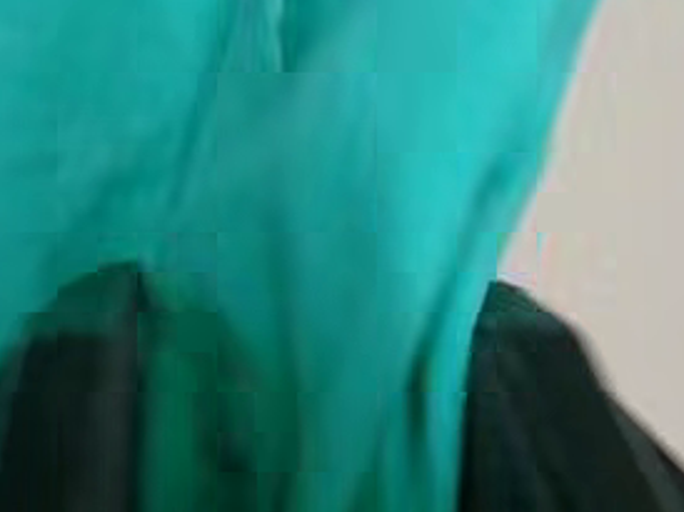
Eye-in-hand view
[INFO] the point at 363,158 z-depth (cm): 8.3
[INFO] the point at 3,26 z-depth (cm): 10.2
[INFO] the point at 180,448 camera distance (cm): 8.8
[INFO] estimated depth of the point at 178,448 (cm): 8.8
